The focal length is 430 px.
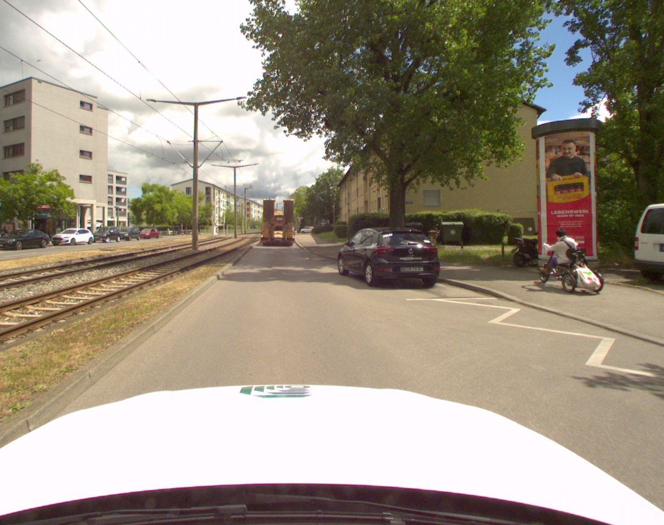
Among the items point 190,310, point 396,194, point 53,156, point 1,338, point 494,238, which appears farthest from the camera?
point 53,156

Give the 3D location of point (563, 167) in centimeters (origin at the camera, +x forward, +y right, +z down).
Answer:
(1277, 621, -262)

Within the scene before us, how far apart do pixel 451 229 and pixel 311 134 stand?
11.6 metres

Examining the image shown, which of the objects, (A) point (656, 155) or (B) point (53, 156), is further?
(B) point (53, 156)

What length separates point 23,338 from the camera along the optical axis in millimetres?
5901

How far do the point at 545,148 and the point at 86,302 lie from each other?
12.8 metres

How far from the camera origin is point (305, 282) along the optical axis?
11.5 meters

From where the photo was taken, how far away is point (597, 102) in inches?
557

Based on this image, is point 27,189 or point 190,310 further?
point 27,189

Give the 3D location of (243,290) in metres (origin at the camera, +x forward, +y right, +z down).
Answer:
(9.89, -2.12, 0.64)

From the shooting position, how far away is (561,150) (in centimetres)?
1279

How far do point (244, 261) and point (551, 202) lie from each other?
11.3 m

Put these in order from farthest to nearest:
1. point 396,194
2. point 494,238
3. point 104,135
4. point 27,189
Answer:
point 104,135 > point 27,189 > point 494,238 > point 396,194

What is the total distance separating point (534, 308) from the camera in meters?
8.39

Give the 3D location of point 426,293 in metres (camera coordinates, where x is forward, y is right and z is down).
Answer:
(9.93, 1.95, 0.64)

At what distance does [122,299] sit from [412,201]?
2832 centimetres

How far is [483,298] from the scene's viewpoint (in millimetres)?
9444

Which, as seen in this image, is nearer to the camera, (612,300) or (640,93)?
(612,300)

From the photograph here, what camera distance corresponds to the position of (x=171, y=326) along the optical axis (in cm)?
639

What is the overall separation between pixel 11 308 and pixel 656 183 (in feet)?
59.5

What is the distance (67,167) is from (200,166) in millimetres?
25975

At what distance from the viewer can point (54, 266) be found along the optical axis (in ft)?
52.7

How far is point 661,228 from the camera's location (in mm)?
11782
